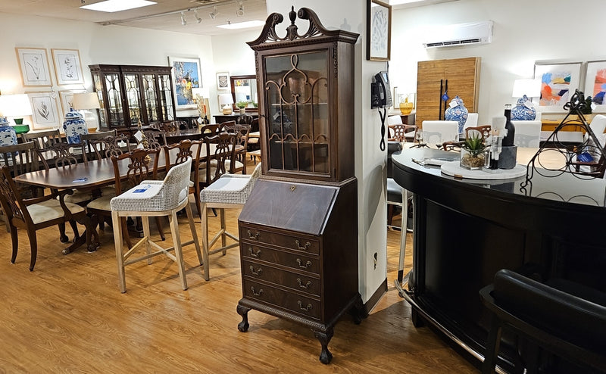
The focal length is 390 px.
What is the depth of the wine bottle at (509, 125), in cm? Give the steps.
Edge pixels: (510, 104), (508, 146)
True size ≈ 20.6 cm
Size in pixels = √((510 − 508)² + (146 − 104)²) = 42 px
Depth = focal length × true size / size in pixels = 390 × 20.6 / 42 = 191.3 cm
